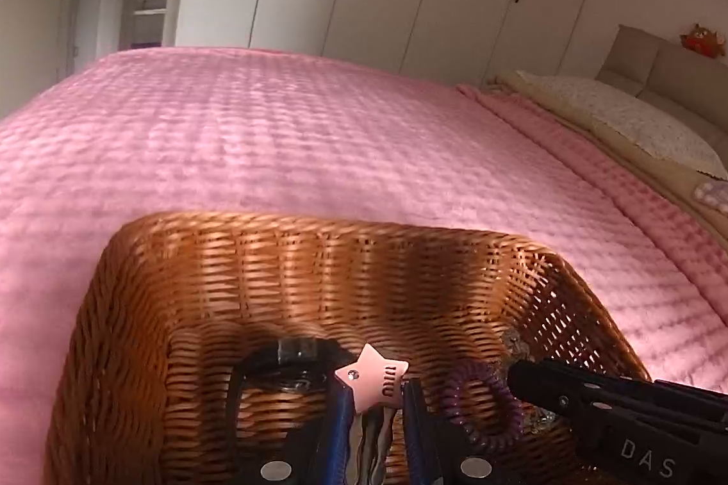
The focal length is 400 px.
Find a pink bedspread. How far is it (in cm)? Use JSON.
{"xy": [249, 129], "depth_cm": 44.9}
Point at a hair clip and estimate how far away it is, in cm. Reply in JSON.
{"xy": [369, 450], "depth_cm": 11.7}
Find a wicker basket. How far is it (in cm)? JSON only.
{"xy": [134, 283], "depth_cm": 16.7}
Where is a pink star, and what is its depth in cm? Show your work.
Pixel: (374, 378)
Opposite edges: (361, 351), (391, 406)
Size in pixels = sqrt((391 - 361)^2 + (406 - 351)^2) = 63 px
Physical size ≈ 2.0 cm
Depth = focal length * physical size / size in pixels = 400 * 2.0 / 63 = 12.7 cm
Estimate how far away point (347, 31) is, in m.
1.56
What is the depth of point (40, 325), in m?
0.17
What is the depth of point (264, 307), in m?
0.23
